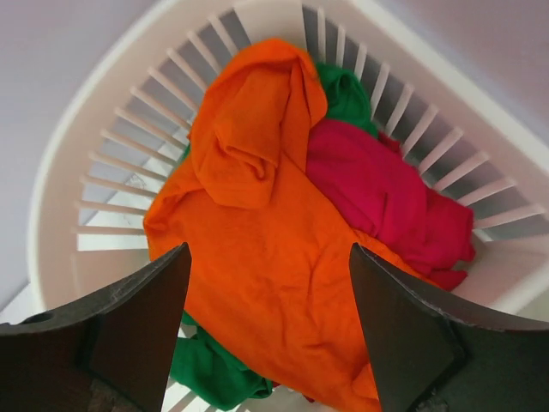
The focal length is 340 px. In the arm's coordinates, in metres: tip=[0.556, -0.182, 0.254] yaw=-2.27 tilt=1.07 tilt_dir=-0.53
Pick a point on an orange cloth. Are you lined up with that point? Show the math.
Orange cloth: pixel (269, 240)
Spot straight below the gripper: (317, 260)
Gap right in the image: about -0.038 m
Gap up in the image: about 0.017 m
Image right, in the arm's axes = (cos(yaw), sin(yaw)) = (cos(-2.27), sin(-2.27)) = (-0.644, -0.765)
Image up, in the arm's axes = (-sin(yaw), cos(yaw)) = (0.765, -0.644)
Move = gap right * image right + gap up * image up = -0.038 * (-0.644, -0.765) + 0.017 * (0.765, -0.644) = (0.037, 0.018) m
Goal = tip + move = (0.556, -0.182) + (0.037, 0.018) = (0.593, -0.164) m
Distance to move = sqrt(0.037^2 + 0.018^2) = 0.041 m
Lined up (within 0.02 m)? 0.041 >= 0.02, so no
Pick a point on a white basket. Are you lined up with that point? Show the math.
White basket: pixel (118, 139)
Spot straight below the gripper: (317, 260)
Gap right in the image: about -0.165 m
Gap up in the image: about 0.107 m
Image right, in the arm's axes = (cos(yaw), sin(yaw)) = (cos(-2.27), sin(-2.27)) = (-0.644, -0.765)
Image up, in the arm's axes = (-sin(yaw), cos(yaw)) = (0.765, -0.644)
Move = gap right * image right + gap up * image up = -0.165 * (-0.644, -0.765) + 0.107 * (0.765, -0.644) = (0.188, 0.057) m
Goal = tip + move = (0.556, -0.182) + (0.188, 0.057) = (0.744, -0.125) m
Distance to move = sqrt(0.188^2 + 0.057^2) = 0.196 m
Lined up (within 0.02 m)? 0.196 >= 0.02, so no
